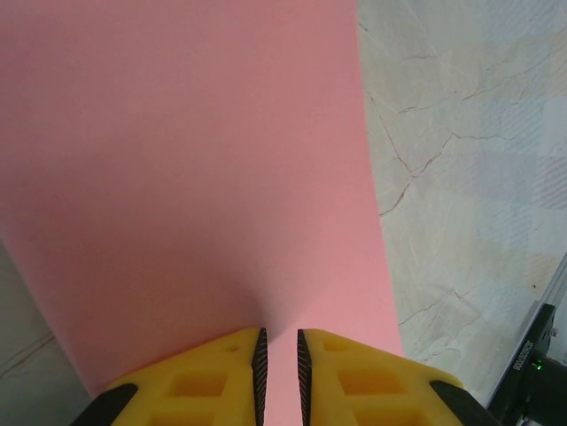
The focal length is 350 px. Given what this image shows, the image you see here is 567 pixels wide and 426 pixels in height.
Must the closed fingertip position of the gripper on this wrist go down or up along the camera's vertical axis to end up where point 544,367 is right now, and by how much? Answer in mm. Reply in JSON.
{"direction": "down", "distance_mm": 114}

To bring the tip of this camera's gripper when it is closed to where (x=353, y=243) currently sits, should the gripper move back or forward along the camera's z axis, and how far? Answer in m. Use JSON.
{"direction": "forward", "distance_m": 0.024}

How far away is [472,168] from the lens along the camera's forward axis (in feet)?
0.574

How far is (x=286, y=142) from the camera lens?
88 mm

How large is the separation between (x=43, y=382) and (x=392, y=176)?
0.113 meters

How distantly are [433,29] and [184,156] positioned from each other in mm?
108

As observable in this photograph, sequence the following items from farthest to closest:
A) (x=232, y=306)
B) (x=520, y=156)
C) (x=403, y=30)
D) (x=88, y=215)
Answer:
(x=520, y=156) > (x=403, y=30) > (x=232, y=306) > (x=88, y=215)

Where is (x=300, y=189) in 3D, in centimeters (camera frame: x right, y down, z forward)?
(0.6, -0.7, 9.5)

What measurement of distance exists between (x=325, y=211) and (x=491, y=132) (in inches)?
5.27

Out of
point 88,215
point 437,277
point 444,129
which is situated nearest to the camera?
point 88,215

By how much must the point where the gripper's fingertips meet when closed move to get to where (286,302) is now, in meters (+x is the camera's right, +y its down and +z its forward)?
(0.002, -0.010, 0.006)

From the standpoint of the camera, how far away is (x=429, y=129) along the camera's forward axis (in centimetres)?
13.6

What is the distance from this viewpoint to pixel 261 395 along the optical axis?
88 mm

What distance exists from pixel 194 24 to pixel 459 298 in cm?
19.8

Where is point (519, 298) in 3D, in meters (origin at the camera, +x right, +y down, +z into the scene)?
(0.214, 0.075, 0.305)

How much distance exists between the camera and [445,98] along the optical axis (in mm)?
141

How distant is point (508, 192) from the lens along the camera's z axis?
8.81 inches

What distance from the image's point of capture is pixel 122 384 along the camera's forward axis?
62 millimetres

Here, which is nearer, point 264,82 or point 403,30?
point 264,82

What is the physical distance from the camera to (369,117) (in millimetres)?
109

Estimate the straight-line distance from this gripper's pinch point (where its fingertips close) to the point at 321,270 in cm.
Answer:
2.6

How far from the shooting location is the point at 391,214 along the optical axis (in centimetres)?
12.9

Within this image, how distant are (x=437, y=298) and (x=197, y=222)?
14.6cm

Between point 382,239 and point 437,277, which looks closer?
point 382,239

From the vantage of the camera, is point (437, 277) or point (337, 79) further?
point (437, 277)

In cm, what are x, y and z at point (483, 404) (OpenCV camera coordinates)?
(17.3, 16.1, 29.1)
